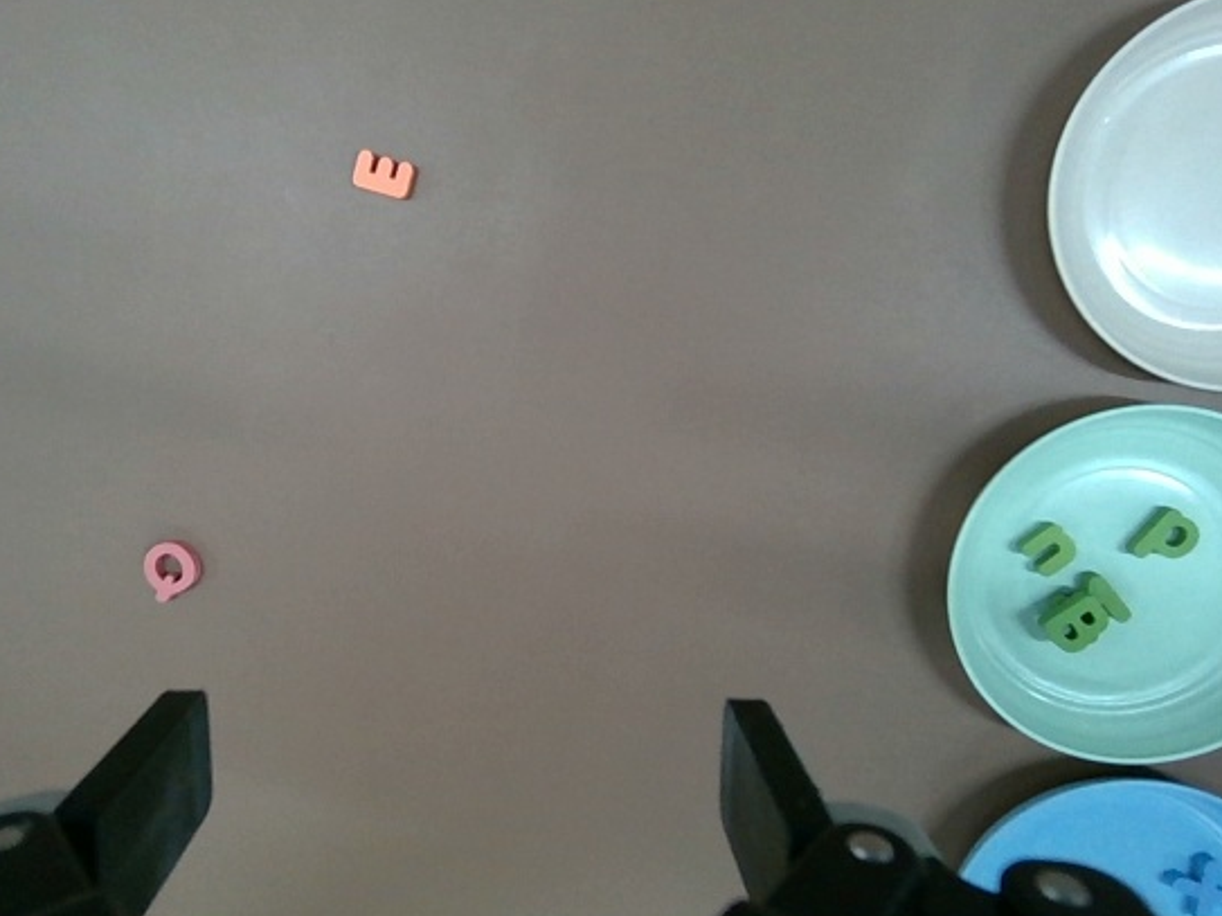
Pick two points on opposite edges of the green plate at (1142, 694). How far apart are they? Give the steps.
Actual size ≈ 18.8 cm
Edges: (1091, 417), (1091, 757)
Size in pixels = 757 - 417 = 340 px
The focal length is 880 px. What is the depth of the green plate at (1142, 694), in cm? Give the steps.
Distance from the camera = focal length × actual size / size in pixels = 880 × 18.8 / 340 = 48.7 cm
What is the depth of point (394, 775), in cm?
54.1
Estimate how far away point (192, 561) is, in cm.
52.9
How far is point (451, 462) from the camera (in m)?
0.510
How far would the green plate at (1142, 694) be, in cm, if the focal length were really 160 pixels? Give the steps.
Distance from the camera = focal length × actual size / size in pixels = 160 × 18.8 / 340 = 8.8 cm
